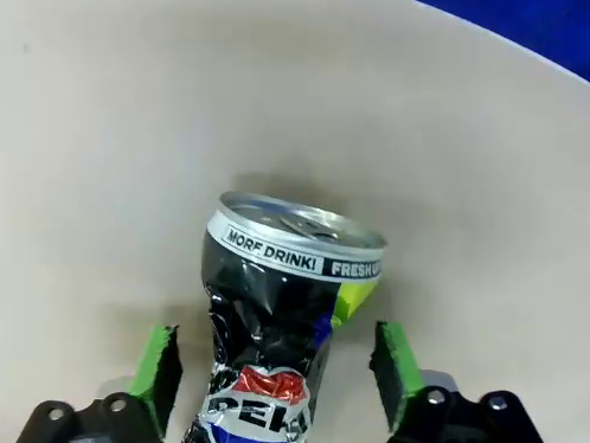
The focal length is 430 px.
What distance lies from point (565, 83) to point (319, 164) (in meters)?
0.124

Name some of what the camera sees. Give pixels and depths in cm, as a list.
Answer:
- dented dark can (276, 340): 11.8 cm

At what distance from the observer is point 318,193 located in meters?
0.160

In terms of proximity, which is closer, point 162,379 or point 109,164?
point 162,379

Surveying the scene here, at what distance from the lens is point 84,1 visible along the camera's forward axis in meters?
0.133

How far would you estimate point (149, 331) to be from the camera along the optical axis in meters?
0.165

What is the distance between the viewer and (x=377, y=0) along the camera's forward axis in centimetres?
14.6

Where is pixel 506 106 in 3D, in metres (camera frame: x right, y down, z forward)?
(0.090, -0.048, 0.162)

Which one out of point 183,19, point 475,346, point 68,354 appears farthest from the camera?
point 475,346

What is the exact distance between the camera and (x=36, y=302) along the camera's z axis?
0.156 metres

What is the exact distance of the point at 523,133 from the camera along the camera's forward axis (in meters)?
0.165

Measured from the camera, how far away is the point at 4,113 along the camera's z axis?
13.7 centimetres

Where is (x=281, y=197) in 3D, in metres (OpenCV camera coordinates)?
(-0.005, -0.009, 0.158)

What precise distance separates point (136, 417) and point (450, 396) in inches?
3.16

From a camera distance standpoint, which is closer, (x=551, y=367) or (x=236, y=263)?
(x=236, y=263)

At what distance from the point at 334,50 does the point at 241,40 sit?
35 mm

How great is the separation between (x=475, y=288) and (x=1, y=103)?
0.704 feet

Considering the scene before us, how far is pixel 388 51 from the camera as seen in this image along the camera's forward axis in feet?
0.496
